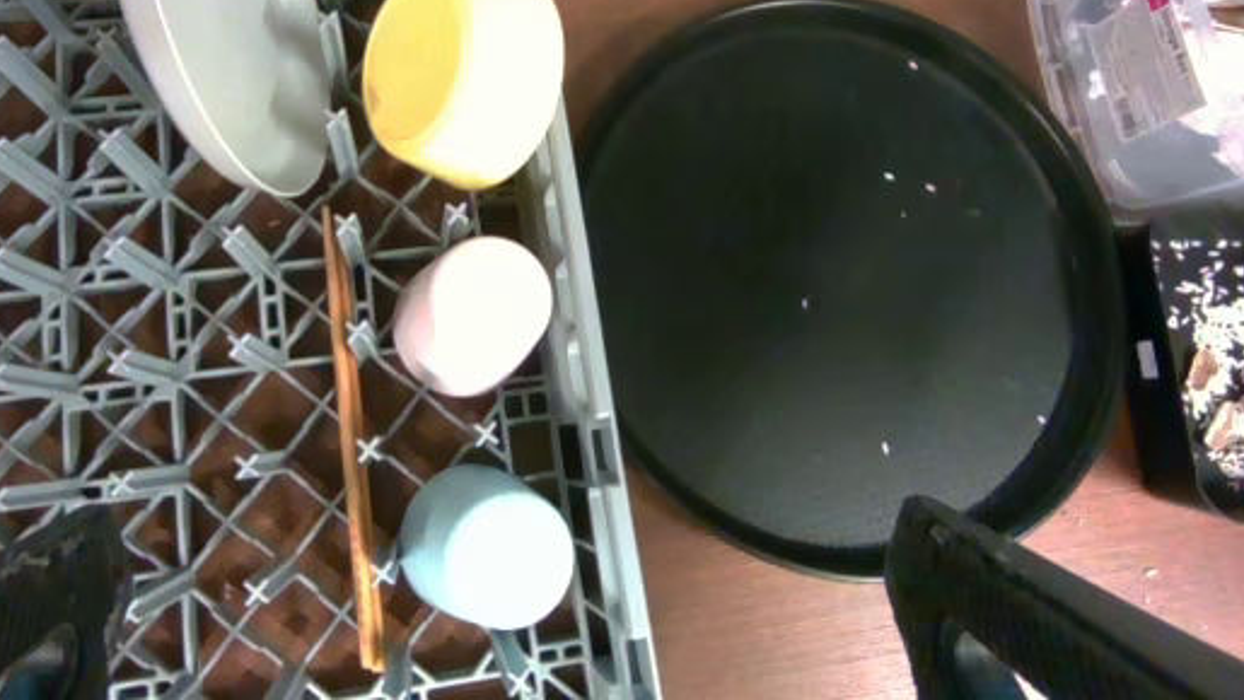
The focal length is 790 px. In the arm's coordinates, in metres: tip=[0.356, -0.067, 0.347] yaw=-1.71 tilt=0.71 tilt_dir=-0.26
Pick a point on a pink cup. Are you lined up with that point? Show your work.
Pink cup: pixel (474, 315)
Where the gripper would land if lowered straight down: (446, 488)
Error right in the picture ≈ 0.009 m
Error up in the picture ≈ 0.077 m
Picture right, in the arm's axes = (cos(yaw), sin(yaw)) = (cos(-1.71), sin(-1.71)) = (-0.139, -0.990)
Picture up, in the arm's axes = (-sin(yaw), cos(yaw)) = (0.990, -0.139)
Move = error right · picture right + error up · picture up = 0.009 · (-0.139, -0.990) + 0.077 · (0.990, -0.139) = (0.075, -0.020) m
New position = tip + move = (0.356, -0.067) + (0.075, -0.020) = (0.431, -0.087) m
Distance to move = √(0.075² + (-0.020)²) = 0.078 m
Lined up (within 0.02 m)? 0.078 ≥ 0.02, so no
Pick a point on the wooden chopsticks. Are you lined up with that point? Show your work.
Wooden chopsticks: pixel (351, 433)
Where the gripper would land if lowered straight down: (446, 488)
Error right in the picture ≈ -0.050 m
Error up in the picture ≈ 0.026 m
Picture right, in the arm's axes = (cos(yaw), sin(yaw)) = (cos(-1.71), sin(-1.71)) = (-0.139, -0.990)
Picture up, in the arm's axes = (-sin(yaw), cos(yaw)) = (0.990, -0.139)
Move = error right · picture right + error up · picture up = -0.050 · (-0.139, -0.990) + 0.026 · (0.990, -0.139) = (0.033, 0.046) m
New position = tip + move = (0.356, -0.067) + (0.033, 0.046) = (0.389, -0.021) m
Distance to move = √(0.033² + 0.046²) = 0.057 m
Lined up (within 0.02 m)? 0.057 ≥ 0.02, so no
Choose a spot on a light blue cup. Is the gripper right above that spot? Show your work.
Light blue cup: pixel (491, 546)
Where the gripper would land if lowered straight down: (446, 488)
Error right in the picture ≈ 0.018 m
Error up in the picture ≈ -0.023 m
Picture right, in the arm's axes = (cos(yaw), sin(yaw)) = (cos(-1.71), sin(-1.71)) = (-0.139, -0.990)
Picture up, in the arm's axes = (-sin(yaw), cos(yaw)) = (0.990, -0.139)
Move = error right · picture right + error up · picture up = 0.018 · (-0.139, -0.990) + (-0.023) · (0.990, -0.139) = (-0.025, -0.015) m
New position = tip + move = (0.356, -0.067) + (-0.025, -0.015) = (0.331, -0.082) m
Distance to move = √((-0.025)² + (-0.015)²) = 0.029 m
Lined up (within 0.02 m)? 0.029 ≥ 0.02, so no
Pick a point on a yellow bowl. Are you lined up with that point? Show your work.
Yellow bowl: pixel (462, 73)
Where the gripper would land if lowered straight down: (446, 488)
Error right in the picture ≈ 0.000 m
Error up in the picture ≈ 0.186 m
Picture right, in the arm's axes = (cos(yaw), sin(yaw)) = (cos(-1.71), sin(-1.71)) = (-0.139, -0.990)
Picture up, in the arm's axes = (-sin(yaw), cos(yaw)) = (0.990, -0.139)
Move = error right · picture right + error up · picture up = 0.000 · (-0.139, -0.990) + 0.186 · (0.990, -0.139) = (0.184, -0.026) m
New position = tip + move = (0.356, -0.067) + (0.184, -0.026) = (0.540, -0.093) m
Distance to move = √(0.184² + (-0.026)²) = 0.186 m
Lined up (within 0.02 m)? 0.186 ≥ 0.02, so no
